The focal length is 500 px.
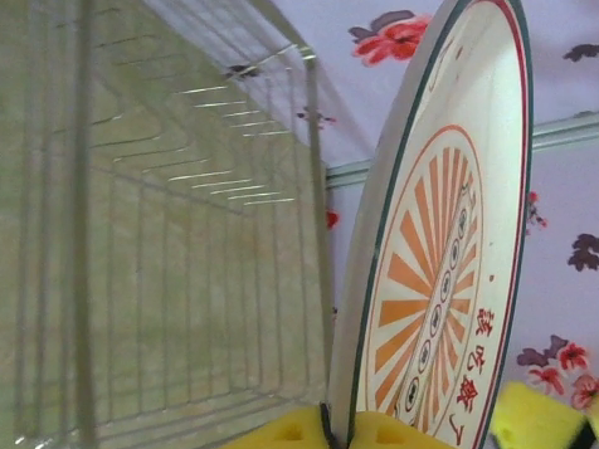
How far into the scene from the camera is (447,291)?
0.539ft

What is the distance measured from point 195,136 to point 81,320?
24.4 cm

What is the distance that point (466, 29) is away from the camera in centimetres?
12.3

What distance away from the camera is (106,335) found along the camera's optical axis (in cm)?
41.1

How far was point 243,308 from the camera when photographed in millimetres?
588

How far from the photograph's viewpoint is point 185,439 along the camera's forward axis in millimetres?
469

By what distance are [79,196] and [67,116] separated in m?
0.065

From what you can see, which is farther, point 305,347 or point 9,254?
point 305,347

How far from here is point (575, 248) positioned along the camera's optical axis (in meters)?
0.688

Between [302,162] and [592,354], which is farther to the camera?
[302,162]

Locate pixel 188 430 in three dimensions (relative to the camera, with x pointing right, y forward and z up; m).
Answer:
(-0.106, 0.467, -0.197)

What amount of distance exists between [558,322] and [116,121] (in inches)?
24.40

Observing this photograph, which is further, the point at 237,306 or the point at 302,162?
the point at 302,162

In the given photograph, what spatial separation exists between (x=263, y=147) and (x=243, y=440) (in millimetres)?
624

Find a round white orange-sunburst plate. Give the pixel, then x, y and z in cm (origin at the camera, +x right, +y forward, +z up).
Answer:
(436,304), at (4.5, 15.7, -2.6)

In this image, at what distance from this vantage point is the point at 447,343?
173 mm

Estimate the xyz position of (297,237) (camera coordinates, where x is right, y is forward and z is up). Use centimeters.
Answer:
(-0.2, 73.6, -1.9)

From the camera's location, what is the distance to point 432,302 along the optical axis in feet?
0.508
